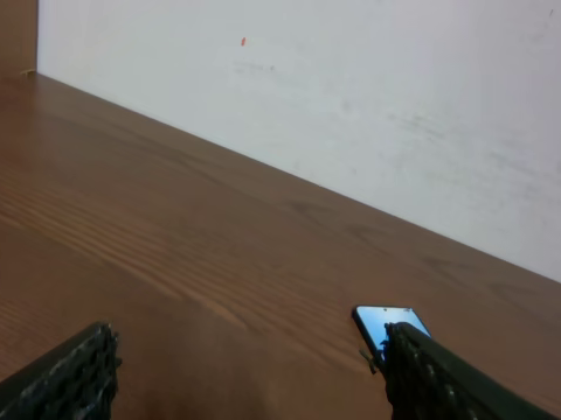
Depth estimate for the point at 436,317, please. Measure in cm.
43.1 centimeters

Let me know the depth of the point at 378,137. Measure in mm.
581 millimeters

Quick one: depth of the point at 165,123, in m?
0.632 meters

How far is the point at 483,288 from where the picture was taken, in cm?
52.2 centimeters

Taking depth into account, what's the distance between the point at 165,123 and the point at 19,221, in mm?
346 millimeters

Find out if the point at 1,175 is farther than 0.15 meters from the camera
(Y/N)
Y

